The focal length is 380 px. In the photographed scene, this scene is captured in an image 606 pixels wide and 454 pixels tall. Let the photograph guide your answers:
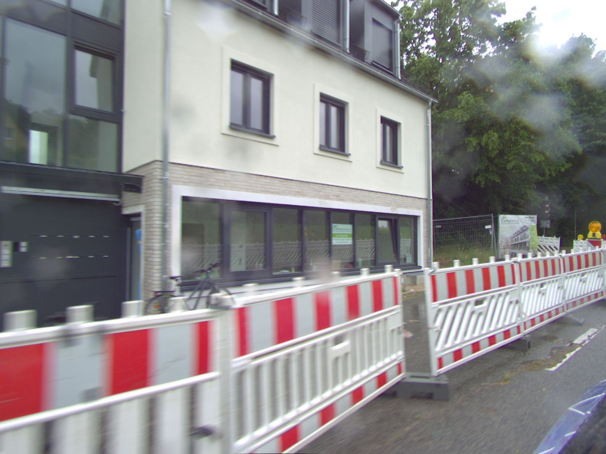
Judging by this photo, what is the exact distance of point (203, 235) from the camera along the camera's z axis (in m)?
9.41

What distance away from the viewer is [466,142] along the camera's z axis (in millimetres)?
18300

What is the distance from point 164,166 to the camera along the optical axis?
20.2 feet

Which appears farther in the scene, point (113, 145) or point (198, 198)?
point (113, 145)

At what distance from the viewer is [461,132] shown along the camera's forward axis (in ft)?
61.4

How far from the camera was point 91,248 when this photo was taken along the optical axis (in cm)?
686

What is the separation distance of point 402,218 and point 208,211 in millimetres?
6554

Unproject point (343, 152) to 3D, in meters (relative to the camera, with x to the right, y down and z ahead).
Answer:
(1.00, -1.80, 9.43)

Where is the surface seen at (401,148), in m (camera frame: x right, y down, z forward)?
(2.94, -2.26, 11.50)

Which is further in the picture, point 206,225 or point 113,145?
point 206,225

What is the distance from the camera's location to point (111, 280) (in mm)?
7132

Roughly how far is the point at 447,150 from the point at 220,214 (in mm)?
17284

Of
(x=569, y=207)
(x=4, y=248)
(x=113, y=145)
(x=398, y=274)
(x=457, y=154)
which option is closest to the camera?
(x=4, y=248)

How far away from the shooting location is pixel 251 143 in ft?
24.6

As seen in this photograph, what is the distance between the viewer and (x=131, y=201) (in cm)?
700

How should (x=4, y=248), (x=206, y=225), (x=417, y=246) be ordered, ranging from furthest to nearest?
(x=417, y=246) > (x=206, y=225) > (x=4, y=248)

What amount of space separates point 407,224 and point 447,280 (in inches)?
81.8

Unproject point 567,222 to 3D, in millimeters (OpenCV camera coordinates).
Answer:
(19281, -323, 28762)

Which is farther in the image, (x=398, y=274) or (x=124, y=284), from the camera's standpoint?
(x=398, y=274)

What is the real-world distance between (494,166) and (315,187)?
54.0 ft

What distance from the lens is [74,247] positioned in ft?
21.9

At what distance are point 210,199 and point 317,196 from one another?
2.80 metres

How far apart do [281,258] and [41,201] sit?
948 cm
